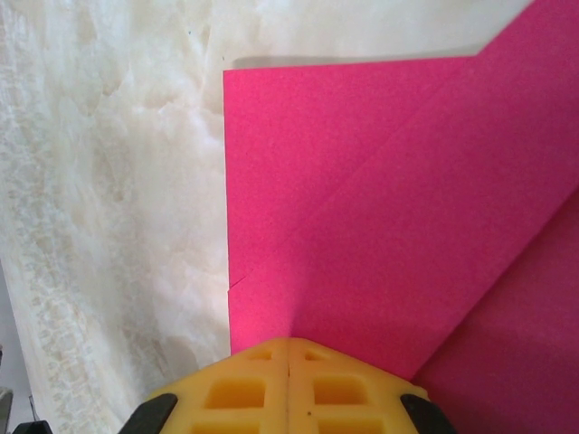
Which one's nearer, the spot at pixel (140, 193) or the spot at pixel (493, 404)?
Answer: spot at pixel (493, 404)
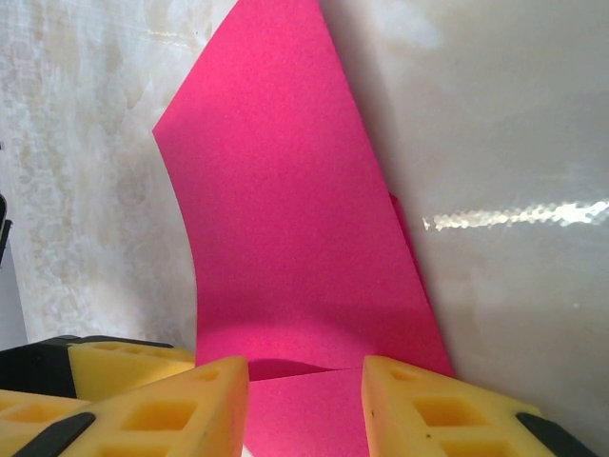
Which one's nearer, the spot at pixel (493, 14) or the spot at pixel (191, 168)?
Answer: spot at pixel (493, 14)
